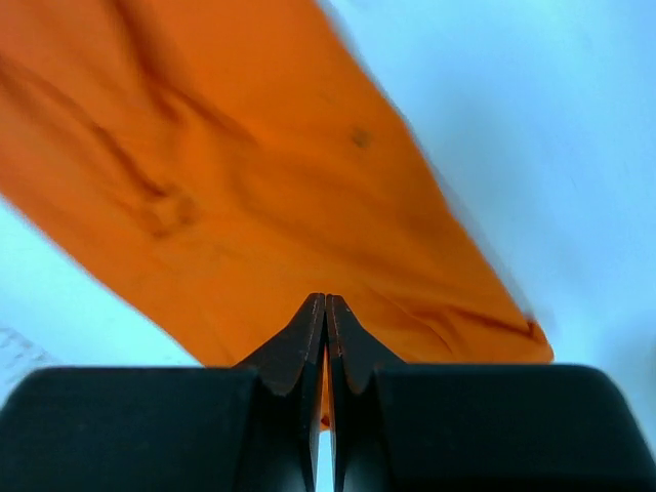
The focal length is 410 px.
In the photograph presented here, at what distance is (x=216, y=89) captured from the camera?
18.4cm

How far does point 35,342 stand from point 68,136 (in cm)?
20.8

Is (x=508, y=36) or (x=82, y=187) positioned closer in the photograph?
(x=508, y=36)

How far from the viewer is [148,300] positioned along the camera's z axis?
0.279 m

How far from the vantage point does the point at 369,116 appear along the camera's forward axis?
191 mm

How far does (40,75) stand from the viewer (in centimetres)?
19.2

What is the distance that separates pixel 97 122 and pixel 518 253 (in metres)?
0.239

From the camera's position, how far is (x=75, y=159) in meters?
0.216

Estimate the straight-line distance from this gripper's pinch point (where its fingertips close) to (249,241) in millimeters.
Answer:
102

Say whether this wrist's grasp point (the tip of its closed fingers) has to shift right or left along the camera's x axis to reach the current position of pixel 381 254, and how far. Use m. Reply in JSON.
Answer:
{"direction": "right", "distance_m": 0.033}

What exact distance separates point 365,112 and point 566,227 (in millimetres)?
130

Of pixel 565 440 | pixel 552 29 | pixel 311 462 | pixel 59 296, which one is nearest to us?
pixel 565 440

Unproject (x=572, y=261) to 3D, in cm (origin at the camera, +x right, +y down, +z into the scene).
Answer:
(14.5, 1.0, 23.5)

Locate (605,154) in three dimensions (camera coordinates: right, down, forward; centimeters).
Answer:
(13.8, -4.4, 19.6)

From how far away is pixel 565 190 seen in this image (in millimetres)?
209

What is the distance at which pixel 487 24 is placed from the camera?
16.7 cm

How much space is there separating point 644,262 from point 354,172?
0.178m

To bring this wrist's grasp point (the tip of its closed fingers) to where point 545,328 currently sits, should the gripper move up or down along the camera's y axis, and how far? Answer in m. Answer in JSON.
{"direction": "down", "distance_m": 0.036}

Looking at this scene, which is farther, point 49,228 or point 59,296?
point 59,296

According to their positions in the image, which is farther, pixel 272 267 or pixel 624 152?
pixel 272 267

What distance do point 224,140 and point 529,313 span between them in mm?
215

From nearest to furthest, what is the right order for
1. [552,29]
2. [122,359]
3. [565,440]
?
[565,440]
[552,29]
[122,359]

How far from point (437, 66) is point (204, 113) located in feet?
0.358

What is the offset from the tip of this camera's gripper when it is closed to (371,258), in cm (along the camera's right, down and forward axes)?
(2.7, -1.2, 8.7)

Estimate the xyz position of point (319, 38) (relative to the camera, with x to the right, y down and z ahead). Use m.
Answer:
(-0.002, -0.087, 0.170)

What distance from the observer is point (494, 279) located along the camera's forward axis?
239 mm

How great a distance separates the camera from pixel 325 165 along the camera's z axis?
206 millimetres
